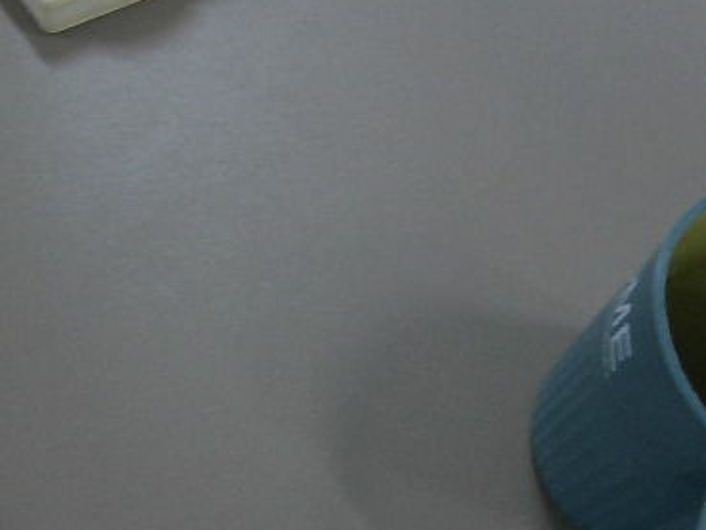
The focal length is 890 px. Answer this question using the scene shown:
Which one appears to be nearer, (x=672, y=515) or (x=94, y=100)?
(x=672, y=515)

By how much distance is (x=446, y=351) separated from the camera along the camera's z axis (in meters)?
0.295

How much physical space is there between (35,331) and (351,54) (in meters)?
0.157

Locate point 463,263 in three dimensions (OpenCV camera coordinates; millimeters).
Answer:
(39, -1, 313)

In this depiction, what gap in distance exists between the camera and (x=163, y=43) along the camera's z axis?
0.335m

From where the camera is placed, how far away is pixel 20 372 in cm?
27.0

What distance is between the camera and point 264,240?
0.998 ft

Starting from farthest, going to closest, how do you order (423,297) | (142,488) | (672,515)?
(423,297) → (142,488) → (672,515)

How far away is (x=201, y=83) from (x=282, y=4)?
0.051 meters

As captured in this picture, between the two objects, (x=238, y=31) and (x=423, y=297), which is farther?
(x=238, y=31)

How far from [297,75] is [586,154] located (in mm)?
116

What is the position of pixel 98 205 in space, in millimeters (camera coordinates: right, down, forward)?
(-83, -19, 300)

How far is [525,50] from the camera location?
1.201 ft

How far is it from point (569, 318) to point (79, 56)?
0.196 m

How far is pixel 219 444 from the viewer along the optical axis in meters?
0.269

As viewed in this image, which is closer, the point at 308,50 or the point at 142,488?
the point at 142,488

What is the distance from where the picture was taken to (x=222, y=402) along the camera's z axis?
275 millimetres

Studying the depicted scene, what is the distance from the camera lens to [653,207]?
33.9cm

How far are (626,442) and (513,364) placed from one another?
77 millimetres

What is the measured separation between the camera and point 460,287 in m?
0.308

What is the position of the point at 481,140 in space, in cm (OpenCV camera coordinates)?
(4.9, -4.8, 34.0)

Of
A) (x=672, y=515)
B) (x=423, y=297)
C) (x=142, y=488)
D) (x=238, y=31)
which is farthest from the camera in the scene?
(x=238, y=31)

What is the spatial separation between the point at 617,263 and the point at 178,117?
16.7cm
